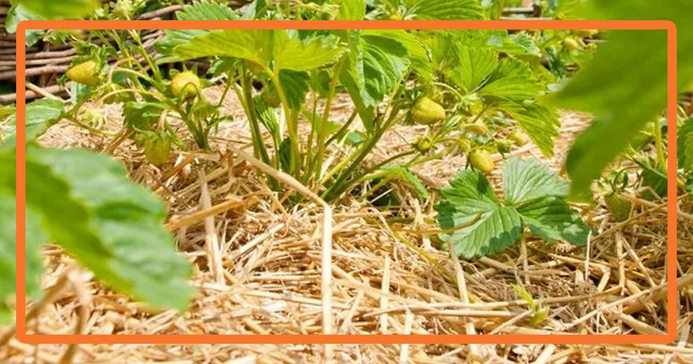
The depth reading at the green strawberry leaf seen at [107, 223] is twenty inches.
